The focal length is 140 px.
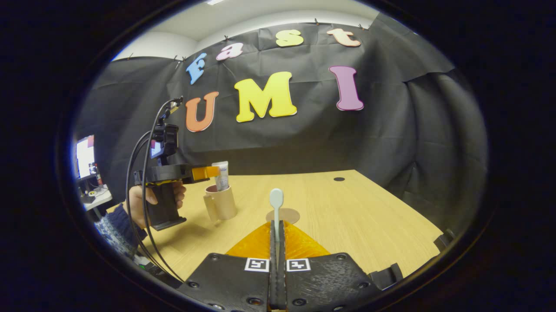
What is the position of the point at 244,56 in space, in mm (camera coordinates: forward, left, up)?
(709, 254, 842)

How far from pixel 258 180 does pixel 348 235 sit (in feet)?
1.691

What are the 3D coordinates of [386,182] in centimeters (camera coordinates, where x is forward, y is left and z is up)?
(62.5, -61.3, -14.8)

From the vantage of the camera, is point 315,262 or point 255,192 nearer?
point 315,262

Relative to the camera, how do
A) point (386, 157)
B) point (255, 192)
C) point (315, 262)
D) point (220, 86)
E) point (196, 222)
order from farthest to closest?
point (220, 86), point (386, 157), point (255, 192), point (196, 222), point (315, 262)

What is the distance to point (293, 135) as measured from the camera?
70.5cm

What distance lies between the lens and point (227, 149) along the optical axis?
0.767 metres

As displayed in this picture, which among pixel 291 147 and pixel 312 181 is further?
pixel 291 147

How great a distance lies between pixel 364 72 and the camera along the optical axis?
53.8 cm

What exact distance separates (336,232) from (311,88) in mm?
730

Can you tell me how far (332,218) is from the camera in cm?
29.4

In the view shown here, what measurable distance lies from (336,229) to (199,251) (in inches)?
11.49

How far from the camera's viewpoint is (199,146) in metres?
0.796

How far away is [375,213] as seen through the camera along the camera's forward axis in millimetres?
267

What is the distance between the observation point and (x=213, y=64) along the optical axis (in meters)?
0.755

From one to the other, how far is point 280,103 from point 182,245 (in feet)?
2.555

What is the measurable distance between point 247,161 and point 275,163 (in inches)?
6.21

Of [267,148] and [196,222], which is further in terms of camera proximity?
[267,148]

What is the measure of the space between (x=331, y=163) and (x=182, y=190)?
26.52 inches

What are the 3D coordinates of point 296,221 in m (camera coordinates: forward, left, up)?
(0.305, -0.038, -0.169)

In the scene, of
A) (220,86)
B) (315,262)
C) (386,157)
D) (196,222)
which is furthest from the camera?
(220,86)

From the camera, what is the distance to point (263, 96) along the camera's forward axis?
0.707 m

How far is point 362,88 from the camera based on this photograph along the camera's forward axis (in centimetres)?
56.7
